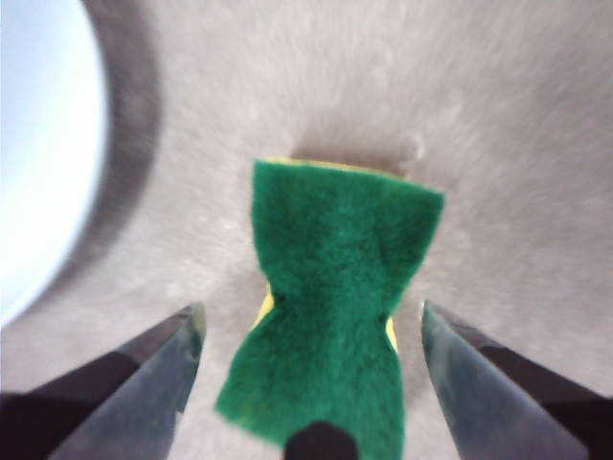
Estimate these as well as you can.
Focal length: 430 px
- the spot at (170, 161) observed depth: 19.5 cm
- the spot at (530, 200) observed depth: 18.2 cm
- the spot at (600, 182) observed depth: 18.0 cm
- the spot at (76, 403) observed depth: 7.1 cm
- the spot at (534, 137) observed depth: 18.2 cm
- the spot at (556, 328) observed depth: 18.0 cm
